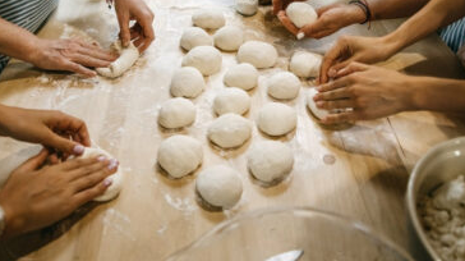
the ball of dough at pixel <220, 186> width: 70 millimetres
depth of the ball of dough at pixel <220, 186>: 708 millimetres
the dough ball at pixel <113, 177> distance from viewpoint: 725 millimetres
